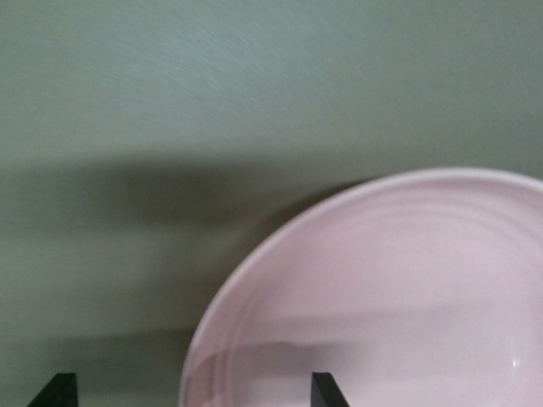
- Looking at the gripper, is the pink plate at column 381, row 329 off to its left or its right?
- Relative to the gripper, the pink plate at column 381, row 329 is on the right.
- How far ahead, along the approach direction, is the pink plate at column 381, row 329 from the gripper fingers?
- Ignoring sideways offset, the pink plate at column 381, row 329 is ahead of the fingertips along the tool axis by 0.012 metres.
